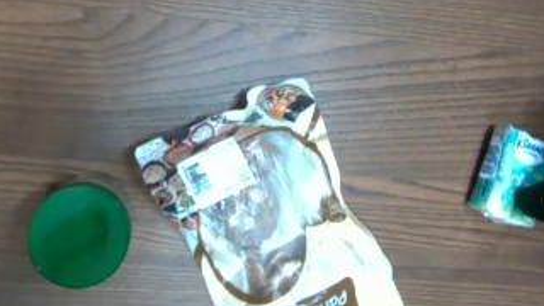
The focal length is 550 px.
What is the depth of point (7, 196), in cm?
43.0
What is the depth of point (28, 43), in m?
0.44
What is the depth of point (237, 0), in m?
0.47
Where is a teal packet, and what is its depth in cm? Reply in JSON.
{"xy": [521, 157], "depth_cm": 46.9}
